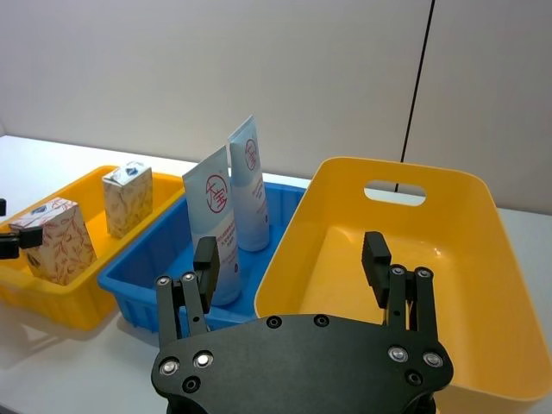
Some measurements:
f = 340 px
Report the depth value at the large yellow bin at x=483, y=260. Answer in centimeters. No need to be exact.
~35 cm
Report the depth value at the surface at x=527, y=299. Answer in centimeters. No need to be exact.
~25 cm
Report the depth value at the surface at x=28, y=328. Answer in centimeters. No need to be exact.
~37 cm
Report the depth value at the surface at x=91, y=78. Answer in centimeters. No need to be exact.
~68 cm
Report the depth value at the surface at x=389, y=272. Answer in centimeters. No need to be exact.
~16 cm
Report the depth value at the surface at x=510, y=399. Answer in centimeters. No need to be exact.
~19 cm
